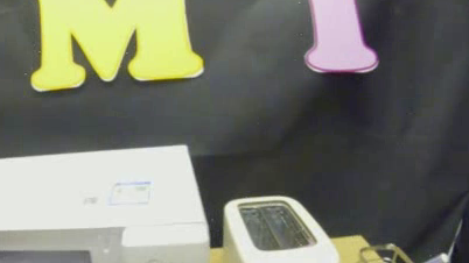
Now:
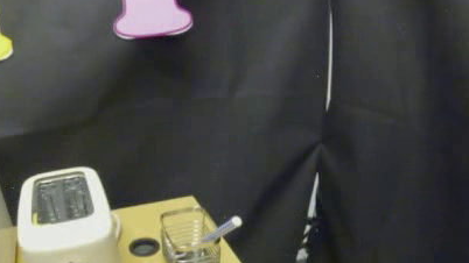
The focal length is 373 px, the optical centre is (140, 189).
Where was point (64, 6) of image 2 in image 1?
[259, 31]
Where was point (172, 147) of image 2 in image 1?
[345, 183]
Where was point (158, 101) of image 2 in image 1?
[339, 136]
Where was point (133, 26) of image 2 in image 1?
[324, 60]
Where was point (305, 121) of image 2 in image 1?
[460, 167]
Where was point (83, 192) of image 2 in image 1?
[292, 222]
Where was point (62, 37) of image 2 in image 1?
[252, 62]
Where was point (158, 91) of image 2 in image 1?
[340, 126]
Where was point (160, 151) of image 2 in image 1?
[334, 187]
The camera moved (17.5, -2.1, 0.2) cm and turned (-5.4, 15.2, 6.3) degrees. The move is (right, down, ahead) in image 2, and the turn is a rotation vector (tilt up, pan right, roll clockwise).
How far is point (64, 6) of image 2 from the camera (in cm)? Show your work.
Match in image 1: (259, 31)
Lens distortion: too large to triangulate
Estimated depth ≈ 67.8 cm
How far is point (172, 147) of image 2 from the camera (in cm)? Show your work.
Match in image 1: (345, 183)
Lens distortion: too large to triangulate
Estimated depth ≈ 86.0 cm
